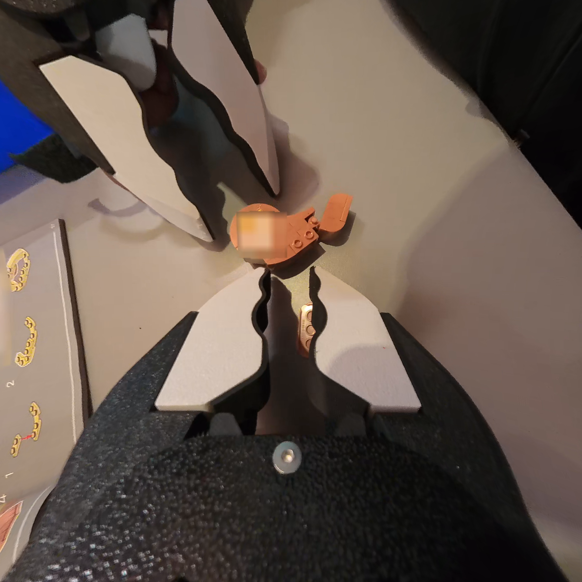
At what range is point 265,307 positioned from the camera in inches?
4.08

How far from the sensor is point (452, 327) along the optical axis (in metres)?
0.131

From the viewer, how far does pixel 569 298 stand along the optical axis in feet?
0.407

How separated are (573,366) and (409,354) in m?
0.109

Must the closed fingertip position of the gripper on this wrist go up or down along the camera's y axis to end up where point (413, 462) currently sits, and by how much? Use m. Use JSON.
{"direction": "down", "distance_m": 0.045}

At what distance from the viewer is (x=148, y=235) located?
6.88 inches

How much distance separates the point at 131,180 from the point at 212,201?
5.8cm

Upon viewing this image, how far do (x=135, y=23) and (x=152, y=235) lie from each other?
0.353ft

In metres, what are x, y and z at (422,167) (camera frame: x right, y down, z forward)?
(0.081, -0.076, 0.151)

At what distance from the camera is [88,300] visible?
0.566ft

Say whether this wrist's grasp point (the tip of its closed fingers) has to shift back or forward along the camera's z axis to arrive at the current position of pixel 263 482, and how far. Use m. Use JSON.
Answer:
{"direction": "back", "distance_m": 0.097}

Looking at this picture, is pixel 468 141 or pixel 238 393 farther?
pixel 468 141

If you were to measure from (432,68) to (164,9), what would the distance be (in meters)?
0.161

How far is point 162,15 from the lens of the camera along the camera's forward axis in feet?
0.371

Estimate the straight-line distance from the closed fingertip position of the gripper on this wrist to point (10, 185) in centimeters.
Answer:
25.9

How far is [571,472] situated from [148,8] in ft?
0.907

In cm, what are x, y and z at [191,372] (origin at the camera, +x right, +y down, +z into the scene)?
(-2.9, 2.3, 7.0)

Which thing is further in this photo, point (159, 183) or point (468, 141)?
point (468, 141)

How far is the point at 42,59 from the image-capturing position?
3.69 inches

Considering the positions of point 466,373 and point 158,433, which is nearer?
point 158,433

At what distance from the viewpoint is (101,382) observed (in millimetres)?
159

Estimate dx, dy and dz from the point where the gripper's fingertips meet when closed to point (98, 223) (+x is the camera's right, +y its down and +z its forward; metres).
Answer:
(-0.144, -0.040, 0.041)

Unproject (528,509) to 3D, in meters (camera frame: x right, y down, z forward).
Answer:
(0.107, 0.099, 0.111)

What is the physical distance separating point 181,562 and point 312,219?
13.2 centimetres

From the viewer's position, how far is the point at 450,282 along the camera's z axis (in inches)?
5.33

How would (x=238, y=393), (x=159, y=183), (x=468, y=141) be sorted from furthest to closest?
(x=468, y=141)
(x=159, y=183)
(x=238, y=393)

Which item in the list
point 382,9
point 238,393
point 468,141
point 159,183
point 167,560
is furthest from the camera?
point 382,9
